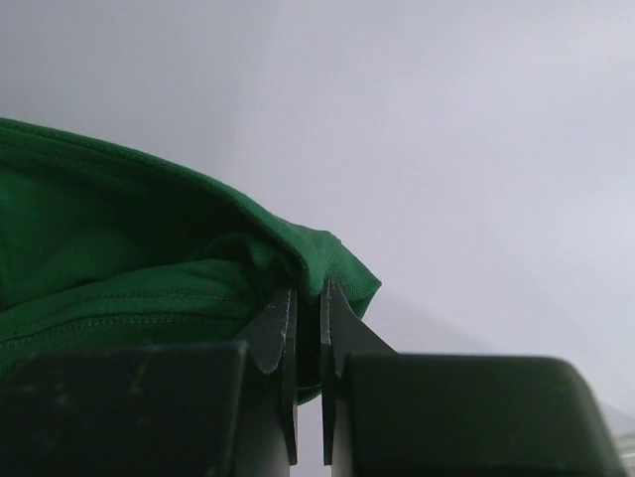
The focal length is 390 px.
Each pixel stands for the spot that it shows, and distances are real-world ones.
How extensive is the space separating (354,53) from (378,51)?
2.7cm

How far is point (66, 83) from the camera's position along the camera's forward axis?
0.45 m

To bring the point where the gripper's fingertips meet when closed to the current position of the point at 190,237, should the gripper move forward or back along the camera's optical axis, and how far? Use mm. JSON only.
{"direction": "forward", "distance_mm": 33}

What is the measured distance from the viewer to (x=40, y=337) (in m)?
0.14

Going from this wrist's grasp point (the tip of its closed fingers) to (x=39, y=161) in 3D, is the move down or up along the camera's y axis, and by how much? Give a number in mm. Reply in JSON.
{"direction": "up", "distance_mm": 52}

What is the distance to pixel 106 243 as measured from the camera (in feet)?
0.62

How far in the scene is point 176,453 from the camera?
1.15 inches

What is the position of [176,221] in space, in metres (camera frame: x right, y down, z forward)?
(-0.066, -0.008, 0.180)

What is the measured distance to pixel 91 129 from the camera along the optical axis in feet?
1.52

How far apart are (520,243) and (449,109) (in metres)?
0.19

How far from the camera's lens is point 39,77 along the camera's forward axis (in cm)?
44.7

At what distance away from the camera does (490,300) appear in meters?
0.52

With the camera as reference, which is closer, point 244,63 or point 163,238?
point 163,238

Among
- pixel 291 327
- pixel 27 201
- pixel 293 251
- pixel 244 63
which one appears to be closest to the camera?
pixel 291 327

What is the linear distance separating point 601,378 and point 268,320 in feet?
2.06

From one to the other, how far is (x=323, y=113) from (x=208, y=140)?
0.462ft

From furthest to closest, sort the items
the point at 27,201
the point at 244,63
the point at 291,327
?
the point at 244,63, the point at 27,201, the point at 291,327

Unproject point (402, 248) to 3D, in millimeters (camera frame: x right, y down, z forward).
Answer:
(107, 14, 500)

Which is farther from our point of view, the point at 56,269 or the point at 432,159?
the point at 432,159

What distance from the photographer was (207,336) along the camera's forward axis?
13.9cm

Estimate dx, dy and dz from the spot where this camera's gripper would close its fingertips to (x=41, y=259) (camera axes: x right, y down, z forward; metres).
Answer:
(-0.133, -0.007, 0.038)

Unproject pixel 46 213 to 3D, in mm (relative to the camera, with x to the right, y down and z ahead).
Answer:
(-129, -12, 181)

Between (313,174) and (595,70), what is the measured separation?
0.34 metres

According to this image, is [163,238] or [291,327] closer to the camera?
[291,327]

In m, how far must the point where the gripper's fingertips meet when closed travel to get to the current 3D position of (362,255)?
0.36

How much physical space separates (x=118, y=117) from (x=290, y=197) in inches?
8.83

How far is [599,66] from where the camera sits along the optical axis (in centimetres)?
43.7
